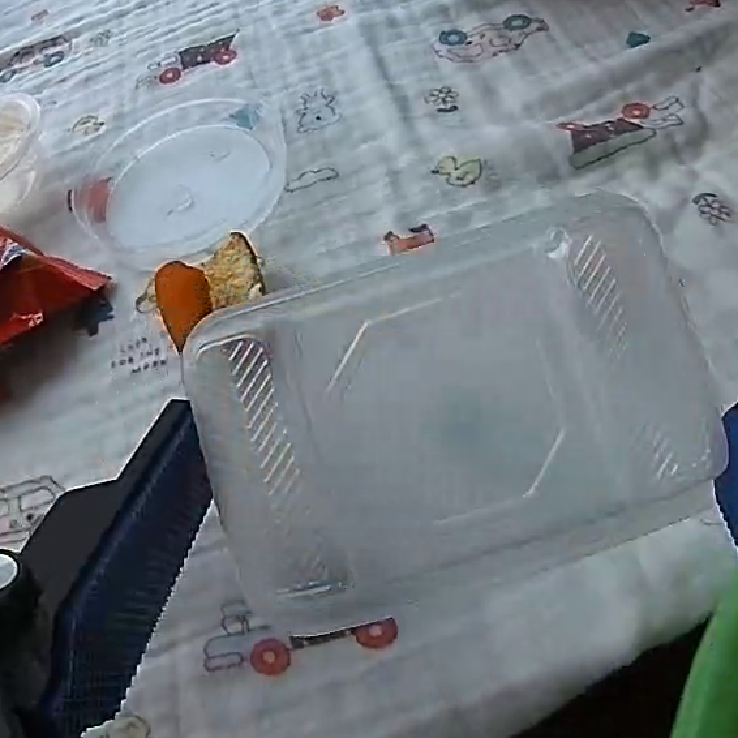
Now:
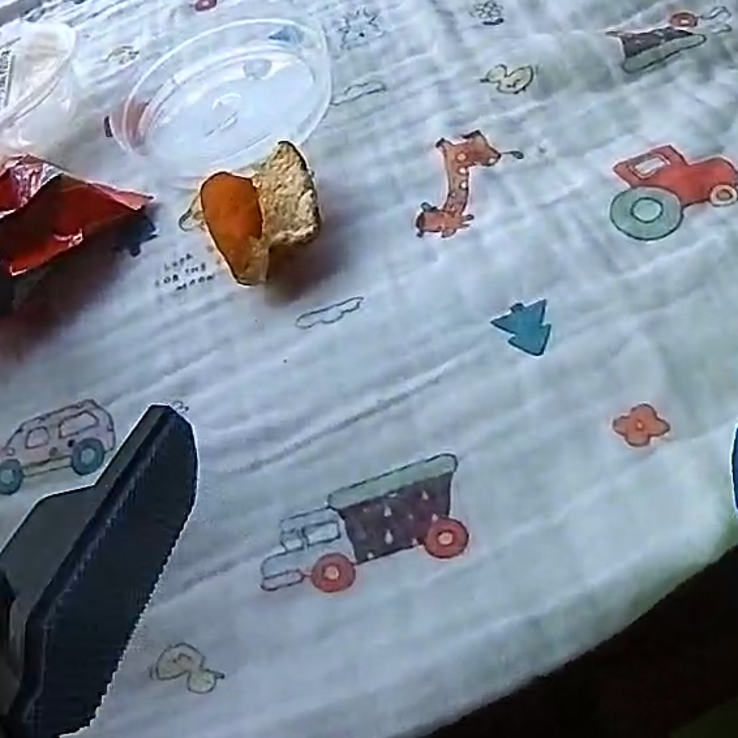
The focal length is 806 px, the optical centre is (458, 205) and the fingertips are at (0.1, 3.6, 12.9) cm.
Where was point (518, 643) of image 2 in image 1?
[441, 731]
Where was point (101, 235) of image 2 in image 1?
[60, 315]
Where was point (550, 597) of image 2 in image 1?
[473, 691]
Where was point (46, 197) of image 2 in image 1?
[9, 275]
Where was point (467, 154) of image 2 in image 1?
[413, 249]
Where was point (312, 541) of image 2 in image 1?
[251, 627]
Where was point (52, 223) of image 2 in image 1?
[14, 302]
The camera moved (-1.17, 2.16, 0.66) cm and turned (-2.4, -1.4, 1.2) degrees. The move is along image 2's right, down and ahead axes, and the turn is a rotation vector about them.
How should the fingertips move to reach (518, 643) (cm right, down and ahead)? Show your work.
In image 1: (441, 731)
Lens distortion: too large to triangulate
Estimated depth ≈ 17.0 cm
Right of the camera ≈ 1.4 cm
Down from the camera ≈ 10.4 cm
Offset = (right, down, depth) − fingertips = (1.4, 10.4, 17.0) − (0.1, 3.6, 12.9) = (1.3, 6.8, 4.1) cm
Between the fingers? no
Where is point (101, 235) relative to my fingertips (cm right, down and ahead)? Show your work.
In image 1: (60, 315)
Lens distortion: too large to triangulate
Estimated depth ≈ 28.5 cm
Right of the camera ≈ -13.6 cm
Down from the camera ≈ 1.1 cm
Offset = (right, down, depth) − fingertips = (-13.6, 1.1, 28.5) − (0.1, 3.6, 12.9) = (-13.7, -2.5, 15.6) cm
Between the fingers? no
